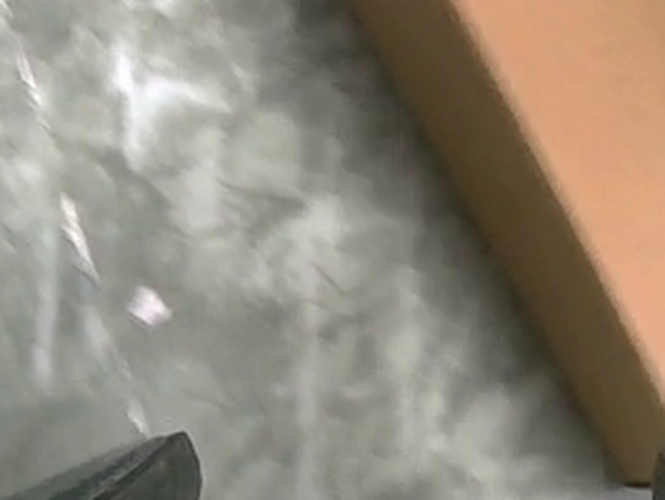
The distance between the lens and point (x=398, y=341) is 20.9 cm.
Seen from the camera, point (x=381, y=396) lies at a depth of 20.2 cm.
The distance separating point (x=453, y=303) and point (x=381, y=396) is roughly 3.3 cm.
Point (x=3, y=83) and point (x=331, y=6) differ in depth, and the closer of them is point (x=3, y=83).
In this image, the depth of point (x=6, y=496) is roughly 14.5 cm.
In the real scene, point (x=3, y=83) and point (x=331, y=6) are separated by 7.8 cm, point to point.
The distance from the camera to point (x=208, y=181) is 18.2 cm.
